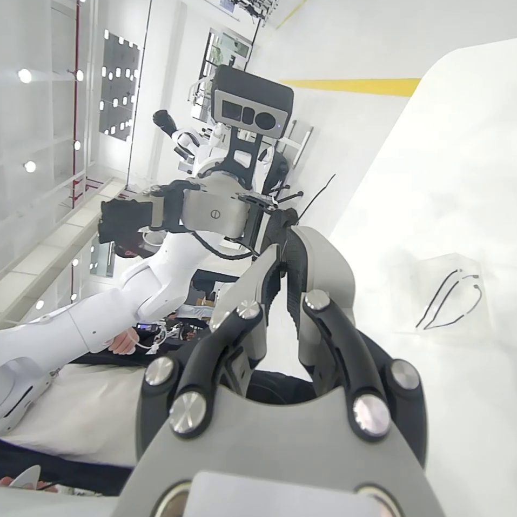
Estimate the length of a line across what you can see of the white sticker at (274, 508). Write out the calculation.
Real span ≈ 3.6 cm
Edges: (185, 508), (378, 508)
Span in the image = 378 − 185 = 193 px
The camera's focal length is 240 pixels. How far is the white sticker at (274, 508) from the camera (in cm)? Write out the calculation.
Depth = focal length × real span ÷ span in the image = 240 × 3.6 ÷ 193 = 4.5 cm
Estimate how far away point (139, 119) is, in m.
6.230
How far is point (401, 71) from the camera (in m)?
1.536
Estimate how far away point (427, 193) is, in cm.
36.8
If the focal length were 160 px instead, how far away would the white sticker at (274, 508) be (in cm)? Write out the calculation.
Depth = focal length × real span ÷ span in the image = 160 × 3.6 ÷ 193 = 3.0 cm
